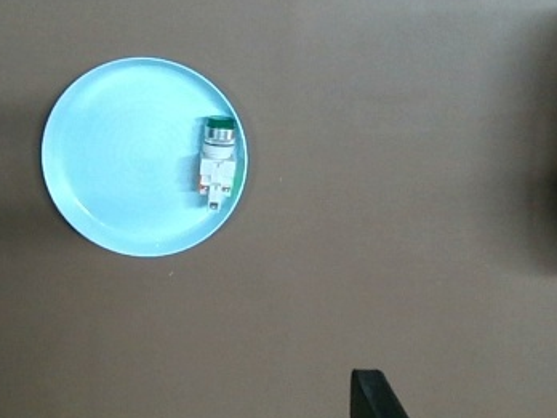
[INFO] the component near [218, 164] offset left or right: 0.7 in right
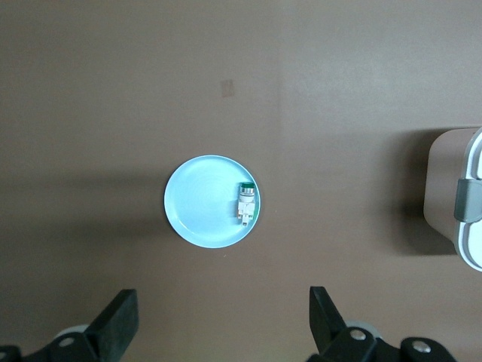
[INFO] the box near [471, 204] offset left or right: 13.3 in right
